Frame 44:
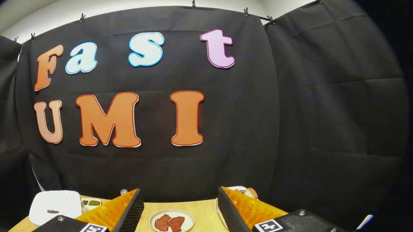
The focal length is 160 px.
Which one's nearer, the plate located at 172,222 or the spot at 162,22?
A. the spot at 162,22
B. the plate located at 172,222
B.
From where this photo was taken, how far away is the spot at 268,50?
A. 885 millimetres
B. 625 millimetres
A.
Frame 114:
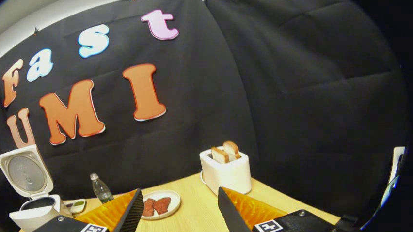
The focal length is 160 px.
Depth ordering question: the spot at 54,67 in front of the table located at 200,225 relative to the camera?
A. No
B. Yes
A.
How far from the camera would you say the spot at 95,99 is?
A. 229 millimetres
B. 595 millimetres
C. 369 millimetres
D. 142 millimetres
B.
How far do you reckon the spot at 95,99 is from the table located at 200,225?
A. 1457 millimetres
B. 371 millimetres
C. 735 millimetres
C.
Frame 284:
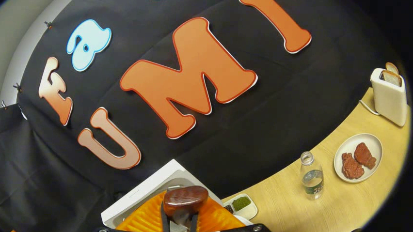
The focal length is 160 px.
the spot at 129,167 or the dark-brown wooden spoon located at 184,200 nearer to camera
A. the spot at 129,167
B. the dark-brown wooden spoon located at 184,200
B.
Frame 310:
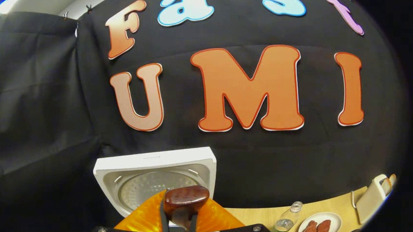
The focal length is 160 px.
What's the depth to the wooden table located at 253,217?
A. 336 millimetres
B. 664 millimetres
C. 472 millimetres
C.
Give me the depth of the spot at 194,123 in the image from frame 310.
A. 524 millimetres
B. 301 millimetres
A.
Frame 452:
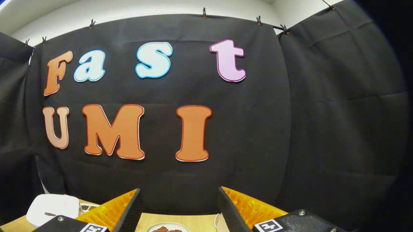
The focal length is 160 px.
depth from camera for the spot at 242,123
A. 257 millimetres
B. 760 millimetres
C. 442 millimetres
B.
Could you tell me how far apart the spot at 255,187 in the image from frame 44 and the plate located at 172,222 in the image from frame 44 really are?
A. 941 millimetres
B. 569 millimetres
B.
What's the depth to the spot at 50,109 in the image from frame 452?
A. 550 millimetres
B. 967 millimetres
A.
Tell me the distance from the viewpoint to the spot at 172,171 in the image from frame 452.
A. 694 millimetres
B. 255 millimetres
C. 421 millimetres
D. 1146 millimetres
A.
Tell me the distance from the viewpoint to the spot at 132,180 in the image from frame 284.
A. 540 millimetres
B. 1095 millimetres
A.
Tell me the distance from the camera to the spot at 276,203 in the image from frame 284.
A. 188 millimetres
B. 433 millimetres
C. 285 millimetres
B.
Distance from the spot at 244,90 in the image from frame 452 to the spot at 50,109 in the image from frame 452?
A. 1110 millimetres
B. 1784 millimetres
A.
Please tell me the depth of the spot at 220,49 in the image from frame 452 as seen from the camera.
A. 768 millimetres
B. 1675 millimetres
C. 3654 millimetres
A.
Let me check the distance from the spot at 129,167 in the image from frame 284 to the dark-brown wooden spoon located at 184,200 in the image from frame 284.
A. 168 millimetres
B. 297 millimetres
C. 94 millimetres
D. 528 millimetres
D.
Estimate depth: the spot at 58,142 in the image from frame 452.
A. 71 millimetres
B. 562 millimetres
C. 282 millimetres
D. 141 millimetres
B.
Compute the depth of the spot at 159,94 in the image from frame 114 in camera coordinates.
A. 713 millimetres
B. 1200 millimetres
A.
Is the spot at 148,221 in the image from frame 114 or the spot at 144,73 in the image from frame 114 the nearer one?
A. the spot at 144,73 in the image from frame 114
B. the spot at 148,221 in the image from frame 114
B.
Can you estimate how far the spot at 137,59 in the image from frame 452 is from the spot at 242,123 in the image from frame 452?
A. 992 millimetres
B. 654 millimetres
B.
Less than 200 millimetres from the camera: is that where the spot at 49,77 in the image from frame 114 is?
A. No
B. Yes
A.
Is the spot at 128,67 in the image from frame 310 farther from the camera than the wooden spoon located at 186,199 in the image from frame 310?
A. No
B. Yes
B.
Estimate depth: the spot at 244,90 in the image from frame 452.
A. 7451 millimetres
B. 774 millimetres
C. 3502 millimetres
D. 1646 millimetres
B.
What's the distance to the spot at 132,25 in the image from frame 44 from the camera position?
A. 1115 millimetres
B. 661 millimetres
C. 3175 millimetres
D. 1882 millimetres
B.
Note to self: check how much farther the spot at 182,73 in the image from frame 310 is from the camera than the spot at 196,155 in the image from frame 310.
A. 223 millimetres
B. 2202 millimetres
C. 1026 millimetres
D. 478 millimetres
A.
